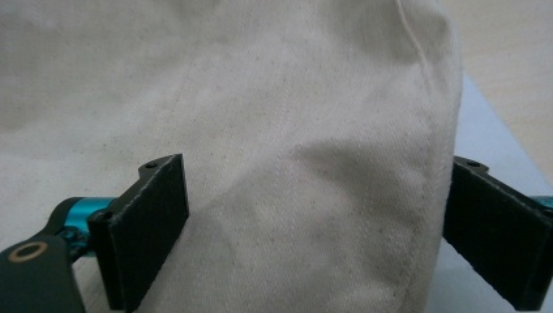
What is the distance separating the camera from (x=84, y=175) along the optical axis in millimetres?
112

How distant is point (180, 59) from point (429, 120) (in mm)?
110

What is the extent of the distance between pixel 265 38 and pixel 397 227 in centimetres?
9.5

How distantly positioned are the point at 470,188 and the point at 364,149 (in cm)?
3.1

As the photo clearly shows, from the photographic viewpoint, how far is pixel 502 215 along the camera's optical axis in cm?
6.7

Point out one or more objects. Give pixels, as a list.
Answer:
- cream canvas hat (294, 150)

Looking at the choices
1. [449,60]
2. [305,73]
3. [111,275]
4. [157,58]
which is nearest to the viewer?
[111,275]

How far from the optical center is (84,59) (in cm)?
13.4

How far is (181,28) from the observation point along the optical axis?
133mm

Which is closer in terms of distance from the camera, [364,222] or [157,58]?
[364,222]

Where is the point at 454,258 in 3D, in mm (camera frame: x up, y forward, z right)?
(-38, 105, 67)

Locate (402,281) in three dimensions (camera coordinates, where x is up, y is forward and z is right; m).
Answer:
(-0.032, 0.072, 0.032)

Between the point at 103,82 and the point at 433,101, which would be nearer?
the point at 433,101

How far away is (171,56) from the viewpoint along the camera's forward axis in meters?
0.135

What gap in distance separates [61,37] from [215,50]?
70 mm

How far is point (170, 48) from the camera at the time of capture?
135 mm

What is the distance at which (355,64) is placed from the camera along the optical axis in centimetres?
10.5

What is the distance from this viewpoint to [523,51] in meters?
0.179
